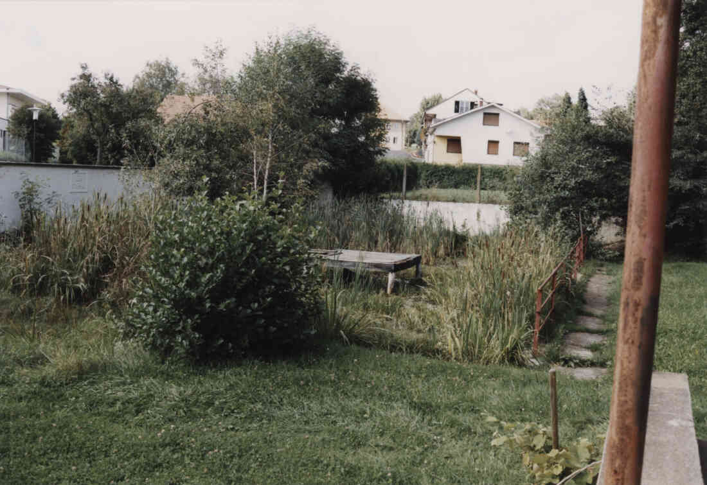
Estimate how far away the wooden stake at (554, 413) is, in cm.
279.7
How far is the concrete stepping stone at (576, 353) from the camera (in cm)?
603.1
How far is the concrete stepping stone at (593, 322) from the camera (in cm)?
739.5
